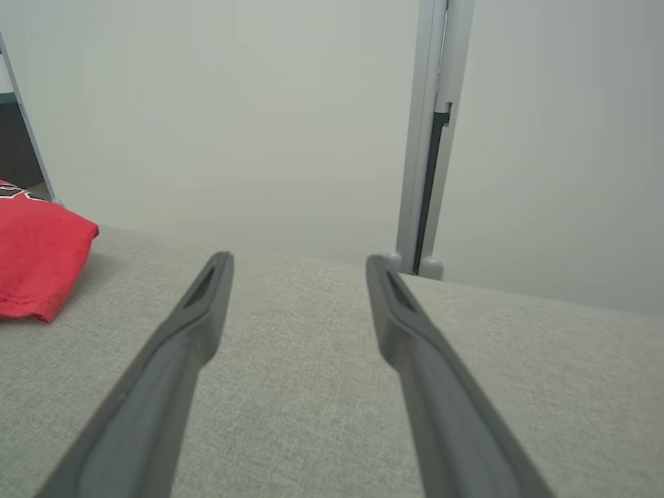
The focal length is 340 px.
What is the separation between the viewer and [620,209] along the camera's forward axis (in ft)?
1.609

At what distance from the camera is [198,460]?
166 millimetres

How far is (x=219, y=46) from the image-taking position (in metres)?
0.559

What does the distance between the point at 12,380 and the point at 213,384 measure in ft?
0.455

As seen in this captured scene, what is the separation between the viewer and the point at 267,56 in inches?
21.38

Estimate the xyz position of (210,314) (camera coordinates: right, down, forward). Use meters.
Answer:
(-0.029, 0.016, 0.078)

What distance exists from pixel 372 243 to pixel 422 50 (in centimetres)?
31.6

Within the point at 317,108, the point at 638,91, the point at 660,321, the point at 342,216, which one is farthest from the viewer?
the point at 342,216

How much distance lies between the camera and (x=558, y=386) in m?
0.222

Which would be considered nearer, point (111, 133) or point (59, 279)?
point (59, 279)

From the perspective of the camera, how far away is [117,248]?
1.262ft

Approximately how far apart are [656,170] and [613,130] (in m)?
0.079

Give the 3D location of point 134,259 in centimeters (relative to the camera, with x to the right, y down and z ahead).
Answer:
(-22.2, 1.2, 36.0)

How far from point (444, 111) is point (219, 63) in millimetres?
389

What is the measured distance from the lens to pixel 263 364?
224 millimetres

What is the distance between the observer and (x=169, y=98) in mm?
633

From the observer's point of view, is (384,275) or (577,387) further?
(577,387)

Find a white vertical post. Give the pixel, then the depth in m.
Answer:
(433, 131), 0.532 m
